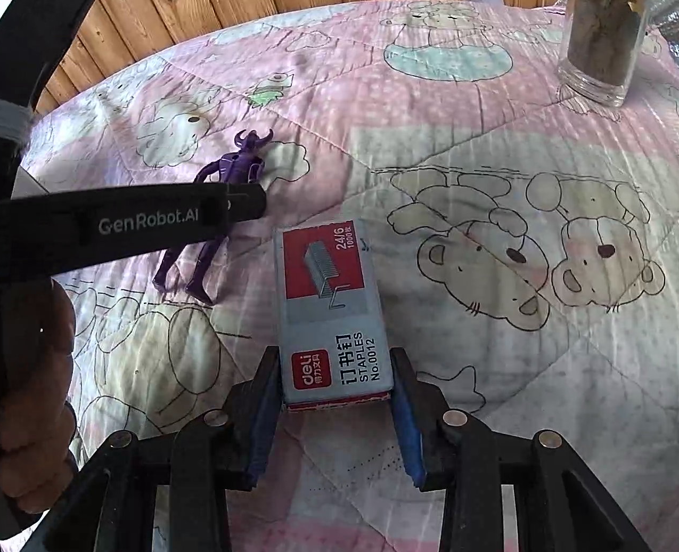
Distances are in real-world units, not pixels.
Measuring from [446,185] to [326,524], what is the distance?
0.509 ft

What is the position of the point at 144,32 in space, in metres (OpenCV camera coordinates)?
(-0.298, -0.375, 0.331)

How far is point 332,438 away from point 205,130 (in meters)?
0.219

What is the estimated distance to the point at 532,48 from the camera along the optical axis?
8.03 inches

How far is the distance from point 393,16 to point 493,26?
104 mm

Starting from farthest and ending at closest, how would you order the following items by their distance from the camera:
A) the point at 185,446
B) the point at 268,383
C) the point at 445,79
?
1. the point at 445,79
2. the point at 268,383
3. the point at 185,446

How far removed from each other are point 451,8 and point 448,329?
0.365 m

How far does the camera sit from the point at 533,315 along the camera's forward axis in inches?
4.47

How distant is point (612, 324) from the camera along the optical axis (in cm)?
10.1

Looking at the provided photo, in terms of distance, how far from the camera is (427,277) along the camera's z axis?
0.428 ft

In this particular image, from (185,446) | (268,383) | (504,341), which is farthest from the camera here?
(504,341)

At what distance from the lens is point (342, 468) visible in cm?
10.3

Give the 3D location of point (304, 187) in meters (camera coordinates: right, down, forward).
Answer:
(-0.018, -0.046, 0.167)

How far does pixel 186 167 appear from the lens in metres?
0.198

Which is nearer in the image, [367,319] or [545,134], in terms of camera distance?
[367,319]

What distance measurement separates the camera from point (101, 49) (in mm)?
338

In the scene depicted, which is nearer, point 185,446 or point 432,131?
point 185,446

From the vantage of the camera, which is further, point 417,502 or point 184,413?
point 184,413

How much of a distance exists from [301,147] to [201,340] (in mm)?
120

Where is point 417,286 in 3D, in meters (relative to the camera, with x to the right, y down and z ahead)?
(0.032, 0.004, 0.130)

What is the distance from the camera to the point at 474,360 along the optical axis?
111 millimetres

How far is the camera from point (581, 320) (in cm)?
10.6

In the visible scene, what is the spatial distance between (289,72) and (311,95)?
0.050 metres
